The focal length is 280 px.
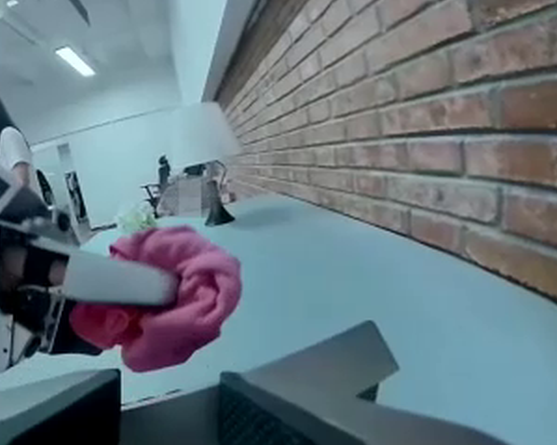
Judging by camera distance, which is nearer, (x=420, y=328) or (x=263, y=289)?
(x=420, y=328)

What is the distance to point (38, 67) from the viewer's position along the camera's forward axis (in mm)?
3138

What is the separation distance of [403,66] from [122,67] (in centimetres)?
526.9

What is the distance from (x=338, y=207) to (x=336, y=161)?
12.3cm

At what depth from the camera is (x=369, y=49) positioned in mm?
494

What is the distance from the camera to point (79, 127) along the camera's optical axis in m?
4.014

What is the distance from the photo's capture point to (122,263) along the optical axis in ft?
0.486

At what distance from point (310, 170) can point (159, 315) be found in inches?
30.75

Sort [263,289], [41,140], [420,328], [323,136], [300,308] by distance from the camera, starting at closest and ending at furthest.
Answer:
[420,328] → [300,308] → [263,289] → [323,136] → [41,140]

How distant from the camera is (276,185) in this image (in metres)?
1.232

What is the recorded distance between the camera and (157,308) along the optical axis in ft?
0.511

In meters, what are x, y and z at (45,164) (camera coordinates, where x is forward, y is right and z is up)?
(3.938, -4.244, 1.160)

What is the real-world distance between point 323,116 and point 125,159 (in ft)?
15.449

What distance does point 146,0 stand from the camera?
98.06 inches

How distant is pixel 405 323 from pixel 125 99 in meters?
5.303

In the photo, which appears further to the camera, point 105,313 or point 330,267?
point 330,267

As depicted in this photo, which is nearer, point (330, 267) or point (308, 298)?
point (308, 298)

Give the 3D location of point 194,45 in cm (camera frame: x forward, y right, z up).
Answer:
(146.7, -43.2, 106.9)

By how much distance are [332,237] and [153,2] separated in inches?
141.79

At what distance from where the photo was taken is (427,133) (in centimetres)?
44.1

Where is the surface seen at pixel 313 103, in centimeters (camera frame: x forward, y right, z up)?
(75.4, 10.6, 31.7)

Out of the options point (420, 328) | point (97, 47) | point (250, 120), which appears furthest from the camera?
point (97, 47)

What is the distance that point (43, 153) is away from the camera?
3.888 meters
